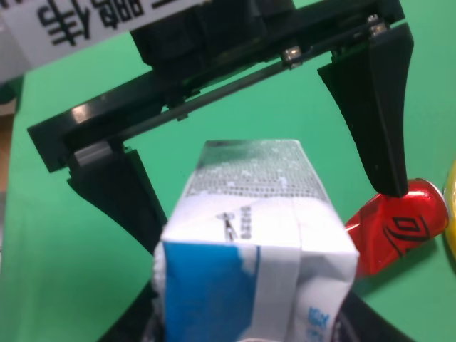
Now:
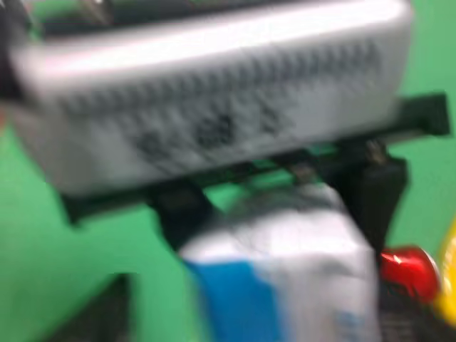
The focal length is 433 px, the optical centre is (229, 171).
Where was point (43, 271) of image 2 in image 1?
[64, 263]
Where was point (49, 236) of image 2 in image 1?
[65, 231]
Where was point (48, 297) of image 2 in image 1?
[73, 287]
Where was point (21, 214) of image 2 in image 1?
[35, 216]
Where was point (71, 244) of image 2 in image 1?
[86, 235]
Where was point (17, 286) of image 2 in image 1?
[42, 281]
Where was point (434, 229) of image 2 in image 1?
[437, 162]
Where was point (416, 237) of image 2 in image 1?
[420, 173]
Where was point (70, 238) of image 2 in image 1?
[85, 230]
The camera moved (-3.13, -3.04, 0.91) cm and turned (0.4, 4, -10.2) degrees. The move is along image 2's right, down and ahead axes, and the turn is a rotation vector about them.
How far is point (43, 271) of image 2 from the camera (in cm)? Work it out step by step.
Same point in image 1: (64, 263)
Lens distortion: small
Without the rotation = (64, 263) rotated by (-0.4, -4, 10.2) degrees = (14, 235)
Disparity in y = 235 - 271 = -36 px
Pixels from centre = 235 - 171 = 64 px
Depth = (focal length * move down - pixels from centre * move ahead) / disparity = (433 * (-3.04) - 64 * 0.91) / (-36) = (-1316.32 - 58.24) / (-36) = -1374.56 / (-36) = 38.2 cm
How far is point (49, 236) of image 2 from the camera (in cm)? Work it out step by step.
Same point in image 1: (65, 231)
Lens distortion: small
Without the rotation = (65, 231) rotated by (-0.4, -4, 10.2) degrees = (21, 202)
Disparity in y = 202 - 236 = -34 px
Pixels from centre = 202 - 171 = 31 px
Depth = (focal length * move down - pixels from centre * move ahead) / disparity = (433 * (-3.04) - 31 * 0.91) / (-34) = (-1316.32 - 28.21) / (-34) = -1344.53 / (-34) = 39.5 cm
